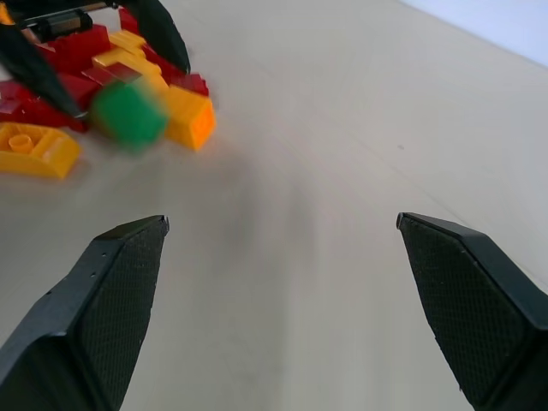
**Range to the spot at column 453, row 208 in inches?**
about 10.3 in

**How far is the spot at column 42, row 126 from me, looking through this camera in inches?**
about 9.8 in

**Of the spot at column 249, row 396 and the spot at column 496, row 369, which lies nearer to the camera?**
the spot at column 496, row 369

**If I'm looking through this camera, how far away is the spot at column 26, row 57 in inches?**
about 6.4 in

